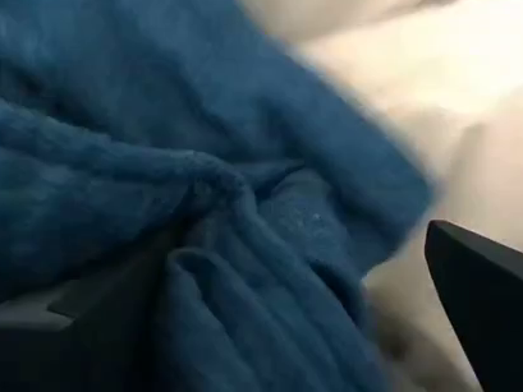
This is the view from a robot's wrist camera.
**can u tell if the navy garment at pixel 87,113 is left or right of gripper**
left

